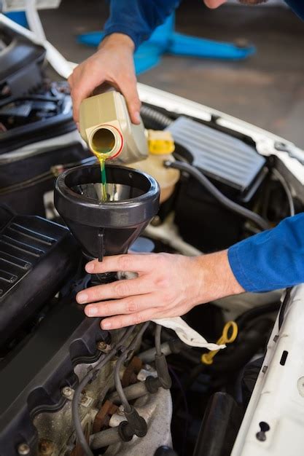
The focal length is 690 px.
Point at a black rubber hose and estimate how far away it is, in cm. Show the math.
Position in the image: (219, 194)
Opposite edges: (168, 161), (268, 229)
Span in the image = √((268 - 168)² + (229 - 161)²) = 121 px
True span ≈ 23.9 cm
Distance from the camera = focal length × true span / span in the image = 690 × 23.9 / 121 = 136.3 cm
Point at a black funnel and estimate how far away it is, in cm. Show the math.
Position in the image: (108, 214)
Opposite edges: (55, 205), (157, 208)
Span in the image = √((157 - 55)² + (208 - 205)²) = 102 px
True span ≈ 15.0 cm
Distance from the camera = focal length × true span / span in the image = 690 × 15.0 / 102 = 101.5 cm
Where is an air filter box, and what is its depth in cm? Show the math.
Position in the image: (224, 175)
Opposite edges: (212, 128), (215, 249)
Span in the image = √((215 - 212)² + (249 - 128)²) = 121 px
True span ≈ 25.2 cm
Distance from the camera = focal length × true span / span in the image = 690 × 25.2 / 121 = 143.7 cm
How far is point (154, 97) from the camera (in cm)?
174.3
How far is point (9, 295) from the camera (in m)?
1.01
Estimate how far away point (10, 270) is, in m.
1.03
